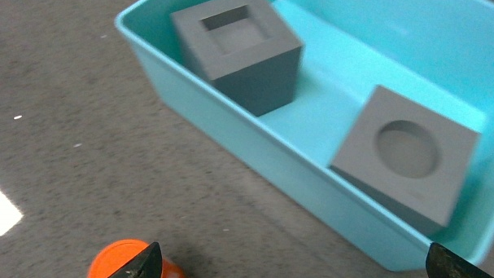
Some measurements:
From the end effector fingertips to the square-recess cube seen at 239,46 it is 24.6 centimetres.
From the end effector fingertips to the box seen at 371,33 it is 36.1 centimetres.
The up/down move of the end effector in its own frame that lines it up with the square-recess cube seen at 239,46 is 2.6 centimetres up.
